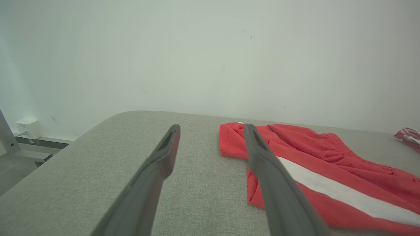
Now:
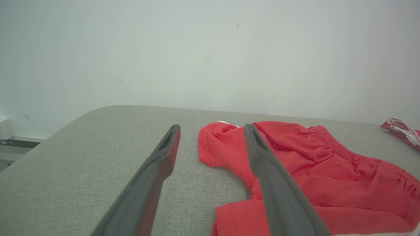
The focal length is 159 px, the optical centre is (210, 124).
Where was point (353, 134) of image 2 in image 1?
[365, 142]
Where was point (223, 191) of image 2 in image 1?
[236, 190]
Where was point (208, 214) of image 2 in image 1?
[223, 209]
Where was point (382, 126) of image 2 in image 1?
[395, 136]
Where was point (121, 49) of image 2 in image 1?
[142, 59]
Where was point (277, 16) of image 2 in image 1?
[288, 28]
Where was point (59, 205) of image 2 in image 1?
[94, 196]
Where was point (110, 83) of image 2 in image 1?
[131, 90]
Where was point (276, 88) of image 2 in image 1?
[288, 96]
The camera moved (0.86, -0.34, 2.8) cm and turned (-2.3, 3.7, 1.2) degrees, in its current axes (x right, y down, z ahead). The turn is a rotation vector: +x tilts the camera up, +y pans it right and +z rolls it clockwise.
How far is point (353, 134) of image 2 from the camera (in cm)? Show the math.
Same point in image 1: (365, 142)
Lens distortion: too large to triangulate
Depth by eye: about 40.9 cm
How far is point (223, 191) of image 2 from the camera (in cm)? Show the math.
Same point in image 1: (236, 190)
Lens distortion: small
Without the rotation = (236, 190) rotated by (2.3, -3.7, -1.2) degrees = (227, 182)
Disparity in y = 182 - 191 = -9 px, too small to triangulate
Depth by eye: about 22.3 cm
